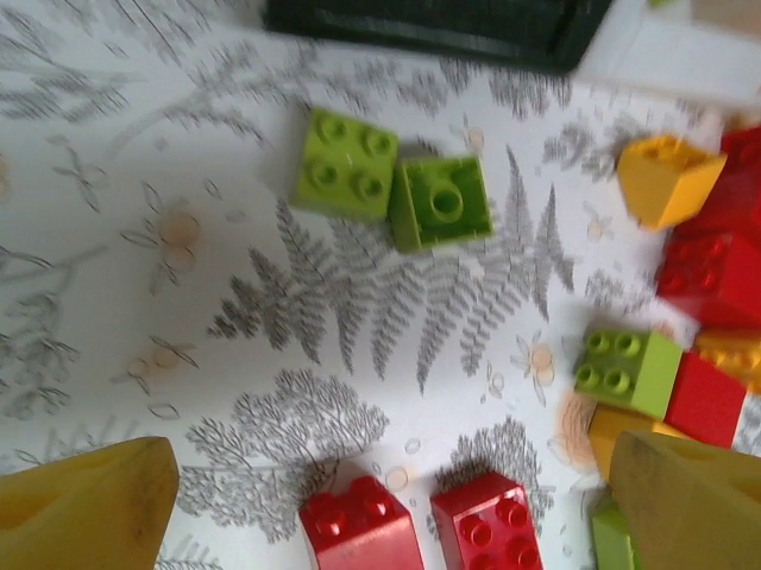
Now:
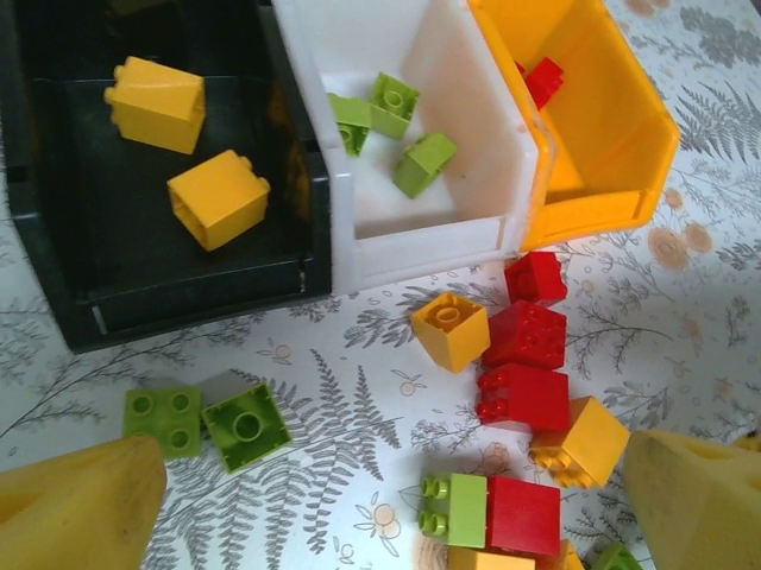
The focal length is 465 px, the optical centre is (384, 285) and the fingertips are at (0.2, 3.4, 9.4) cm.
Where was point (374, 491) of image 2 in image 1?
[537, 329]
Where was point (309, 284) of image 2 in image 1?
[561, 48]
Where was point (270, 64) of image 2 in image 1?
out of view
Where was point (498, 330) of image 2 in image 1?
[718, 196]
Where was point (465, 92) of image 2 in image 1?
out of view
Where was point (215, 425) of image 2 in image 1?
[413, 188]
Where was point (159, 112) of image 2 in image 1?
out of view
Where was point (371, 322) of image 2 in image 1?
[574, 142]
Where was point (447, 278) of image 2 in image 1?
[663, 120]
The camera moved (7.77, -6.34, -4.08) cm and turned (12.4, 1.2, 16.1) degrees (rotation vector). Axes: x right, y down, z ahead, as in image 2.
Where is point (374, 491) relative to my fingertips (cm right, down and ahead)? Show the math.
In image 1: (537, 329)
Lens distortion: small
Without the rotation = (537, 329) rotated by (-12.4, -1.2, -16.1) degrees = (552, 387)
Shift in x = 552 - 374 = 178 px
Pixels from centre = 552 - 384 = 168 px
Depth = (focal length * move right - pixels from centre * move ahead) / shift = (465 * 7.77 - 168 * (-4.08)) / 178 = (3613.05 - (-685.44)) / 178 = 4298.49 / 178 = 24.1 cm
Right of the camera = (x - centre x) * depth / focal length = (374 - 384) * 24.1 / 465 = -0.5 cm
Down from the camera = (y - centre y) * depth / focal length = (491 - 285) * 24.1 / 465 = 10.7 cm
Offset = (right, down, depth) - fingertips = (-0.5, 10.7, 24.1) - (0.2, 3.4, 9.4) = (-0.7, 7.3, 14.7) cm
Between the fingers? no
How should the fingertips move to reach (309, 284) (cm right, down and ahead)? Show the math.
In image 1: (561, 48)
Lens distortion: small
Without the rotation = (561, 48) rotated by (-12.4, -1.2, -16.1) degrees = (483, 130)
Shift in x = 483 - 309 = 174 px
Pixels from centre = 483 - 384 = 99 px
Depth = (focal length * move right - pixels from centre * move ahead) / shift = (465 * 7.77 - 99 * (-4.08)) / 174 = (3613.05 - (-403.92)) / 174 = 4016.97 / 174 = 23.1 cm
Right of the camera = (x - centre x) * depth / focal length = (309 - 384) * 23.1 / 465 = -3.7 cm
Down from the camera = (y - centre y) * depth / focal length = (284 - 285) * 23.1 / 465 = 0.0 cm
Offset = (right, down, depth) - fingertips = (-3.7, 0.0, 23.1) - (0.2, 3.4, 9.4) = (-3.9, -3.4, 13.7) cm
Between the fingers? no
